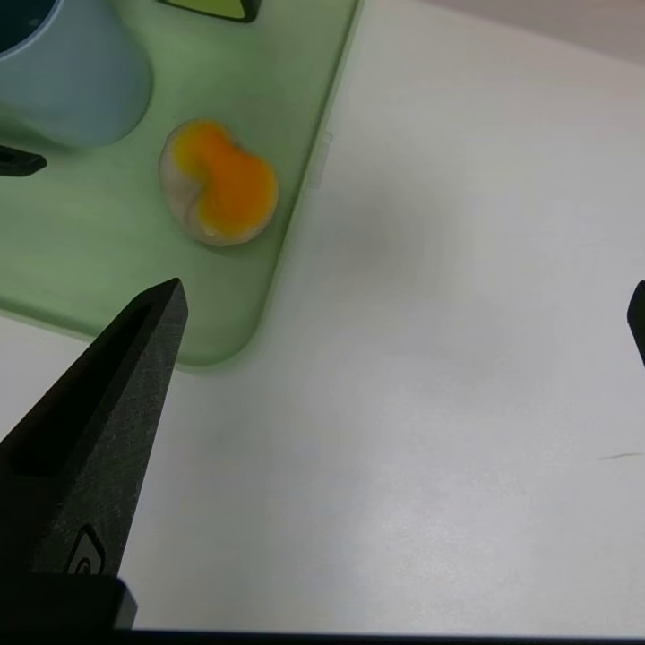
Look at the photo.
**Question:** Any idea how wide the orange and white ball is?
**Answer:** 5.8 cm

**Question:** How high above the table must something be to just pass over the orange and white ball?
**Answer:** 5.1 cm

